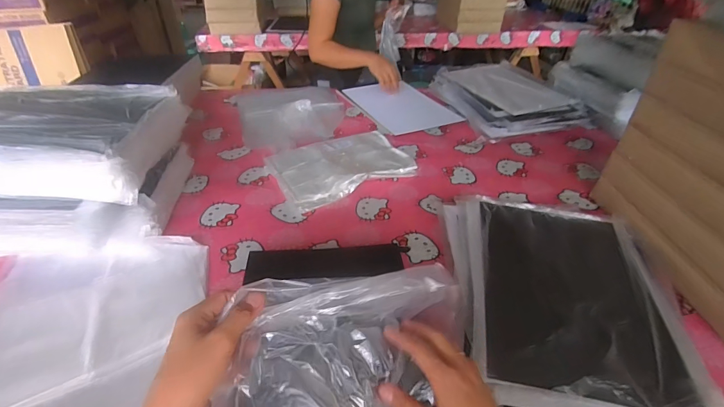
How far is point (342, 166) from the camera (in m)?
0.90
